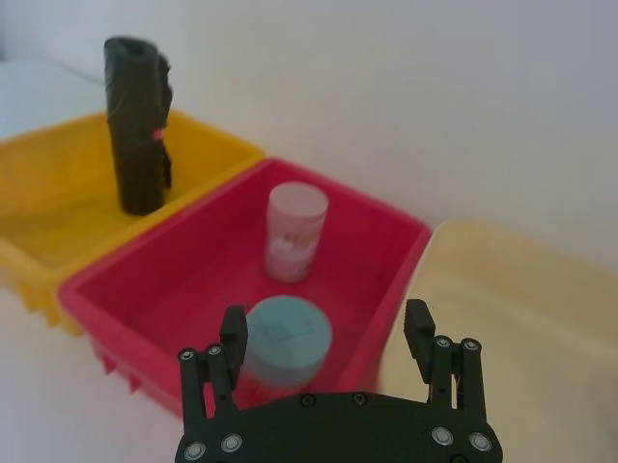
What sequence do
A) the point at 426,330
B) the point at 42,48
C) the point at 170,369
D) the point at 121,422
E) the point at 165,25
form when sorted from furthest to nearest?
the point at 42,48, the point at 165,25, the point at 121,422, the point at 170,369, the point at 426,330

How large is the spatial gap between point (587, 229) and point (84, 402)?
1.476 ft

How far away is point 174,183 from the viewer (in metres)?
0.43

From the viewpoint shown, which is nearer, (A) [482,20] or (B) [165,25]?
(A) [482,20]

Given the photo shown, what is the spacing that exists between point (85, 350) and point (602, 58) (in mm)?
448

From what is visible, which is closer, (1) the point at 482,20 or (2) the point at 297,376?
(2) the point at 297,376

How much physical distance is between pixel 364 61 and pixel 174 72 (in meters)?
0.27

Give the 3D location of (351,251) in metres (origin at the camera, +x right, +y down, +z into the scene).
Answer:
(0.042, 0.020, 0.386)

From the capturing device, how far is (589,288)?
1.110 feet

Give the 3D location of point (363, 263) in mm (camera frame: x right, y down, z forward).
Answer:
(53, 33, 383)

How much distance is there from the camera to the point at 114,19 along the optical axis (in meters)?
0.51

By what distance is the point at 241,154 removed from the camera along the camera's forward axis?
1.313ft

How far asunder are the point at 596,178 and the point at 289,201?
0.28 m

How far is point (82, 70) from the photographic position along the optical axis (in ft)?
1.96

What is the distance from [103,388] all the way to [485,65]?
0.40m

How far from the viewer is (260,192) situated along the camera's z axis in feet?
1.26

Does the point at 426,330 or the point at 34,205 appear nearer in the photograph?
the point at 426,330

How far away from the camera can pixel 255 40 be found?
426 millimetres

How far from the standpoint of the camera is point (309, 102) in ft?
1.42

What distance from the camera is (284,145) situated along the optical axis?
47.8 centimetres

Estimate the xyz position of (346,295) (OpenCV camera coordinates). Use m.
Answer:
(0.033, 0.059, 0.351)

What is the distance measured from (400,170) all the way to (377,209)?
0.323 feet

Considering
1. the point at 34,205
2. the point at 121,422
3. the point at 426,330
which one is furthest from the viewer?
the point at 34,205
